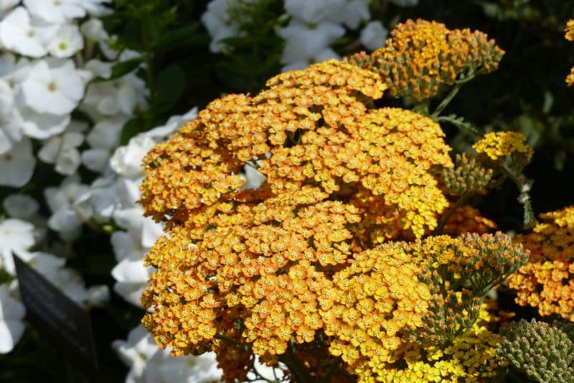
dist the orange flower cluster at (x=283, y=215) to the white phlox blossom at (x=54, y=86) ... 23.3 centimetres
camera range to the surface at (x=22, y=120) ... 58.8 centimetres
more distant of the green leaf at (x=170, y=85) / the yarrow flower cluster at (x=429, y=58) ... the green leaf
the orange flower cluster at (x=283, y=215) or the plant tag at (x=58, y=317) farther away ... the plant tag
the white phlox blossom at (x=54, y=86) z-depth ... 58.5 centimetres
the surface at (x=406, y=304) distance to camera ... 37.2 centimetres
